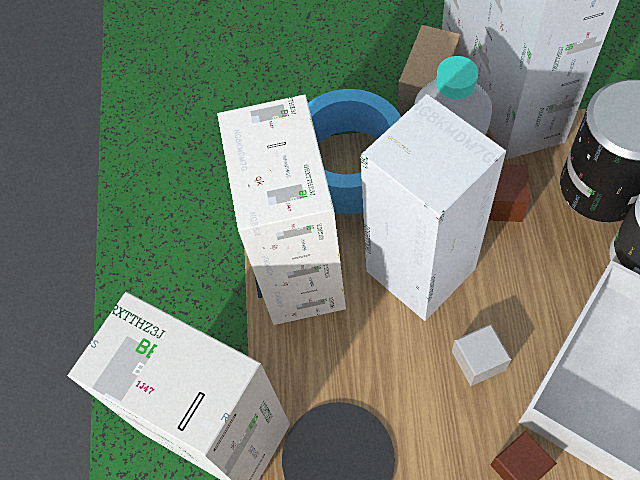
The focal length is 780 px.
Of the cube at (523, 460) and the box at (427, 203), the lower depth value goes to the box.
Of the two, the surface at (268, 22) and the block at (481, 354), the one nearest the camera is the block at (481, 354).
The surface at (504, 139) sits 0.69 metres from the camera.
